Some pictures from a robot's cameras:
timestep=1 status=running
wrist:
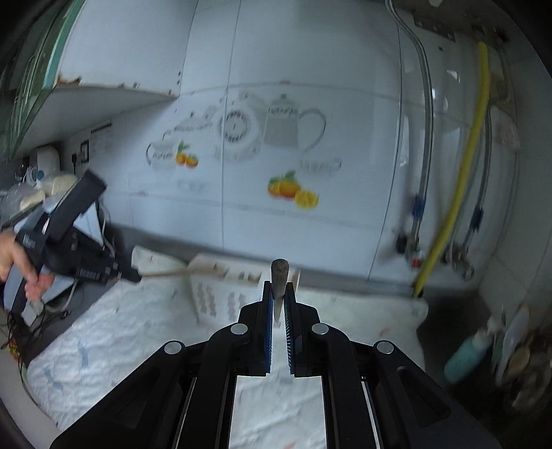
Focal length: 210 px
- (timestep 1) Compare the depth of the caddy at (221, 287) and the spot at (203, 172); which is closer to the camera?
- the caddy at (221, 287)
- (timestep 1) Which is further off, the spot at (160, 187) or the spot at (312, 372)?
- the spot at (160, 187)
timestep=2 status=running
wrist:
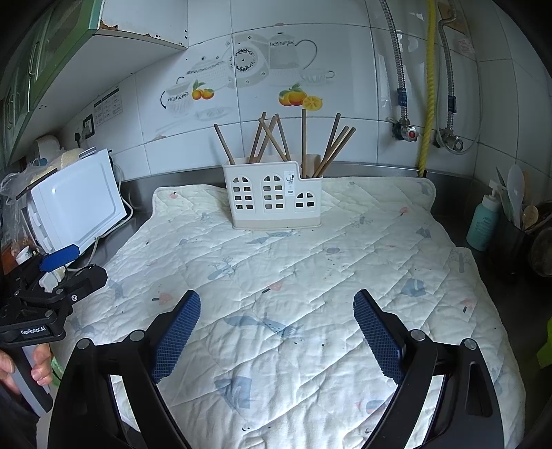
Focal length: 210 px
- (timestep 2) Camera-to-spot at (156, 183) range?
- 57.9 cm
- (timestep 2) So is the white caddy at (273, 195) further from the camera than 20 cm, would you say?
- yes
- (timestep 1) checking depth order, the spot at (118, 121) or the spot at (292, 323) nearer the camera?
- the spot at (292, 323)
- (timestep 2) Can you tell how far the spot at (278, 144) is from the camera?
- 47.8 cm
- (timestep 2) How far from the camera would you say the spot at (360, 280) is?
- 29.7 cm
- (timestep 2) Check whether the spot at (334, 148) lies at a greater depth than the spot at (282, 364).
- yes
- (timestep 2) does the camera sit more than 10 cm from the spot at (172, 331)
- no
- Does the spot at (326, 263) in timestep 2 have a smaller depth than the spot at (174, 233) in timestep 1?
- yes
